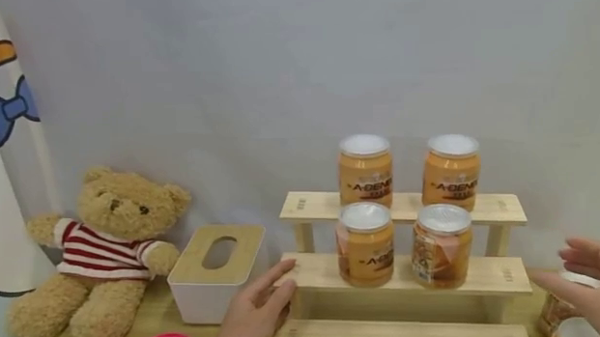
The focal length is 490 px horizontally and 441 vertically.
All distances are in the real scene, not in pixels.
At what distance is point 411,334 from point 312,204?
212mm

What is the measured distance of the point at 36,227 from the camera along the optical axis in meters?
0.74

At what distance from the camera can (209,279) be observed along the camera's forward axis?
0.65m

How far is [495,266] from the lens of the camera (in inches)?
22.16

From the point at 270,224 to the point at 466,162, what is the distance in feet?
1.13

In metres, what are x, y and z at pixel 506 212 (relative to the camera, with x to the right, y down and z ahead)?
(0.251, 0.058, 0.567)

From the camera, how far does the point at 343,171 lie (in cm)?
57.4

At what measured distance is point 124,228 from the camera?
2.304 feet

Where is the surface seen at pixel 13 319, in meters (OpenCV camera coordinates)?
(-0.345, 0.204, 0.636)

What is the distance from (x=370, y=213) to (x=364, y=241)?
3.5 centimetres

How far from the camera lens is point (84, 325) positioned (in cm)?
61.9

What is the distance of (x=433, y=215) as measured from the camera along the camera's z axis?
51.7 centimetres

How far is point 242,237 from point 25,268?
0.29m

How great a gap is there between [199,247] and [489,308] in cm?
40.8

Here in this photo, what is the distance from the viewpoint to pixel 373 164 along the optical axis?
0.56m

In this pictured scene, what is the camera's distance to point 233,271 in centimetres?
65.6

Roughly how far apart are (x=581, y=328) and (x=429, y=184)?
237 mm

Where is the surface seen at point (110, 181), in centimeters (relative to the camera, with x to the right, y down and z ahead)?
(-25.8, 2.1, 72.5)
